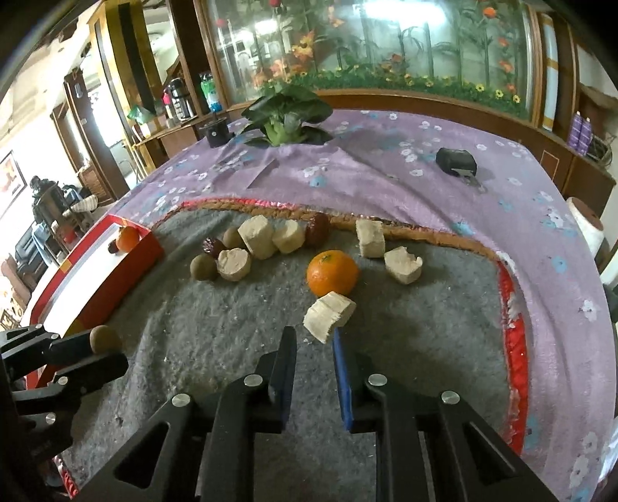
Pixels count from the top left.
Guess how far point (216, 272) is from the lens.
about 0.183 m
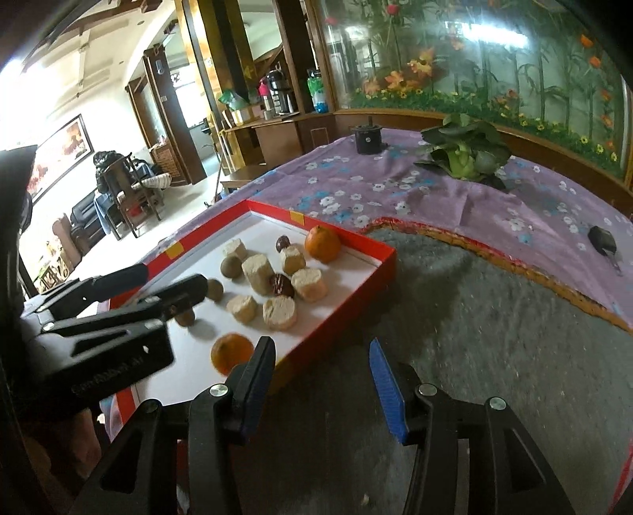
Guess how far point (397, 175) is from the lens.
about 0.372 m
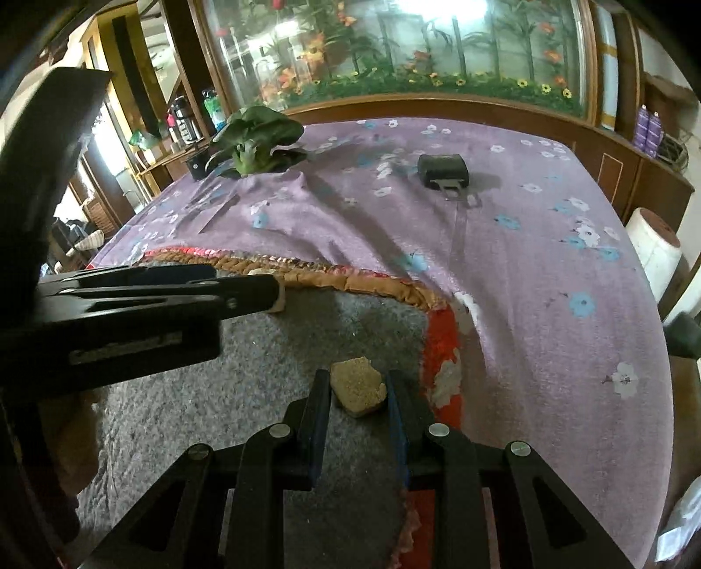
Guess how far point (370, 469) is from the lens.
about 0.101 m
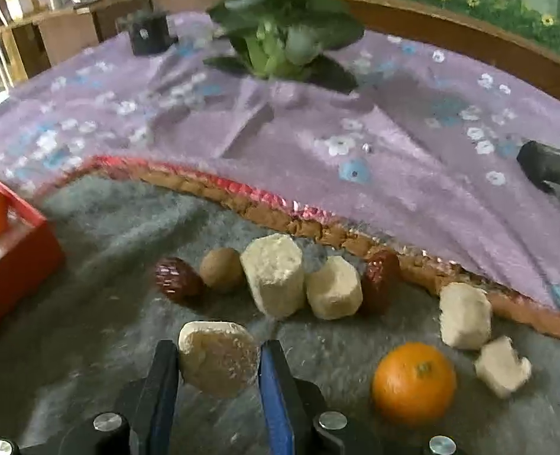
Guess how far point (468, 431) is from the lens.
about 0.123 m
